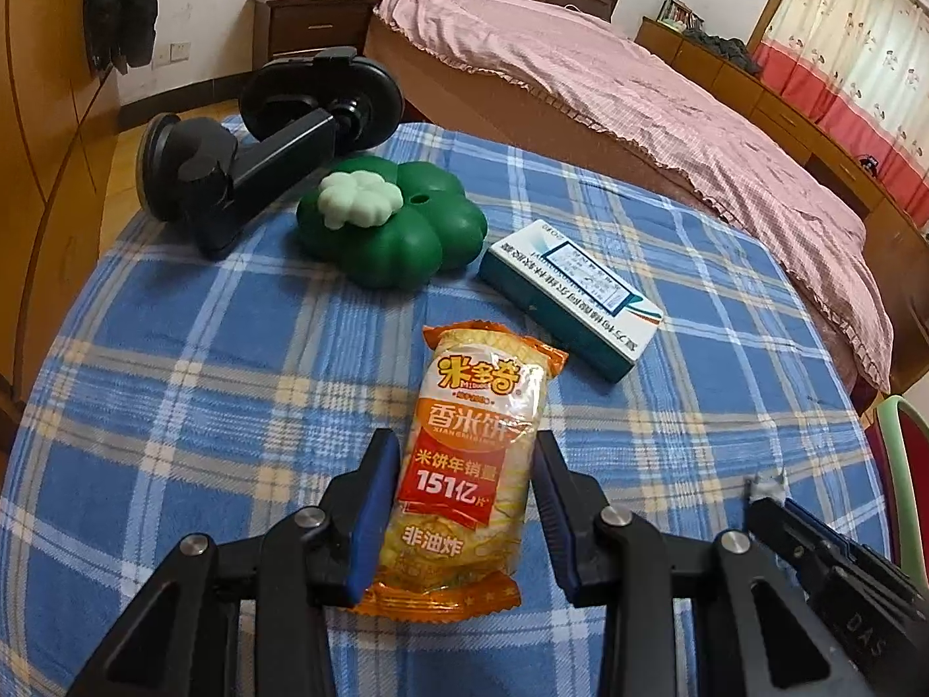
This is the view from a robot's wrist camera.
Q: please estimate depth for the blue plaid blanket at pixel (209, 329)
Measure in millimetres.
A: 149 millimetres, roughly.
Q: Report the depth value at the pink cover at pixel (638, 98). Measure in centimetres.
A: The pink cover at pixel (638, 98) sits about 88.5 centimetres away.
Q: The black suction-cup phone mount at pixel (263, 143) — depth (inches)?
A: It's 6.6 inches away.
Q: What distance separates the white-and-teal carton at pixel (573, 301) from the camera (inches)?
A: Close to 7.2 inches.
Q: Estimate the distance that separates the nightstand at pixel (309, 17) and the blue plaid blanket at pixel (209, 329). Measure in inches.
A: My estimate is 60.9 inches.
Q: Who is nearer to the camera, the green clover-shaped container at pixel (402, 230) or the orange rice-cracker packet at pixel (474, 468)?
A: Closer: the orange rice-cracker packet
